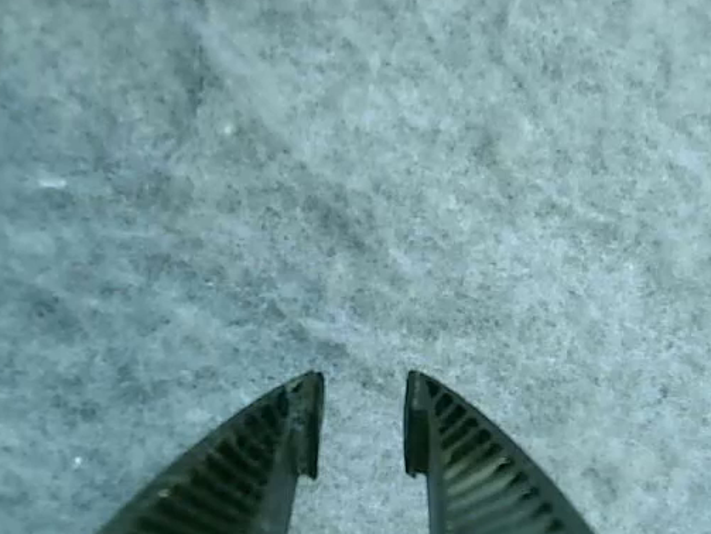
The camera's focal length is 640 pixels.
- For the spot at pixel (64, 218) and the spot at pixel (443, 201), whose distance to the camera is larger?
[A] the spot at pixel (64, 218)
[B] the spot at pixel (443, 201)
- [B]
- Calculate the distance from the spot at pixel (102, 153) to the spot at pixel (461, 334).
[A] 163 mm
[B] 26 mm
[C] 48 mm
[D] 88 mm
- [D]
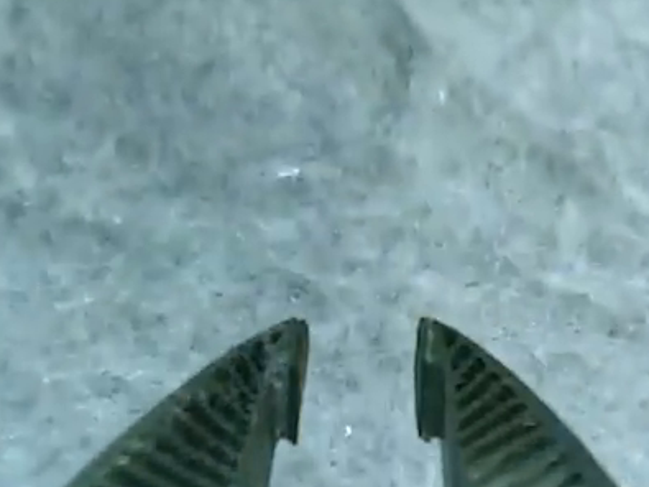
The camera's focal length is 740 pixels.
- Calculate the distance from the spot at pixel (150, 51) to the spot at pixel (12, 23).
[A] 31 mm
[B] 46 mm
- [A]
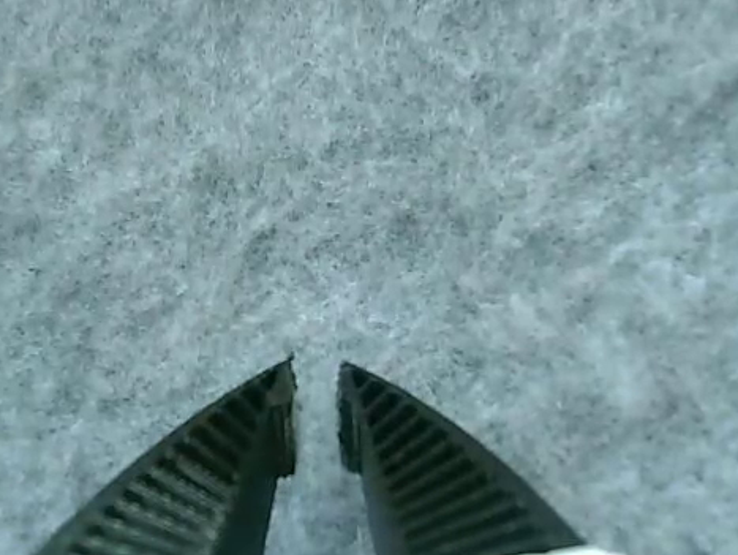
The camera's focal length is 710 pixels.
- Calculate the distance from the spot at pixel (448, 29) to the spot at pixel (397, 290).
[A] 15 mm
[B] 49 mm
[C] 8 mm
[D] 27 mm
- [B]
